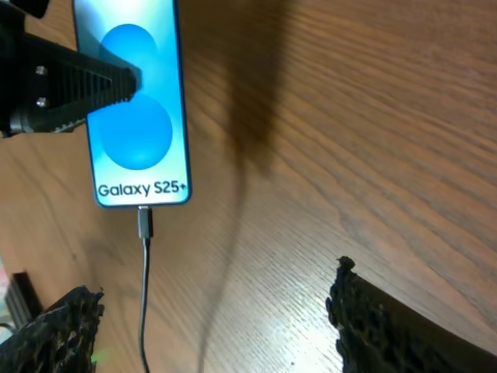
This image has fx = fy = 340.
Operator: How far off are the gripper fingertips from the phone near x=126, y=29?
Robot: 19.9 cm
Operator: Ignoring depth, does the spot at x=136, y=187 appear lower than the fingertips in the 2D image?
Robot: no
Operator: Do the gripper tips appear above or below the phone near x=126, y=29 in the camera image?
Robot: below
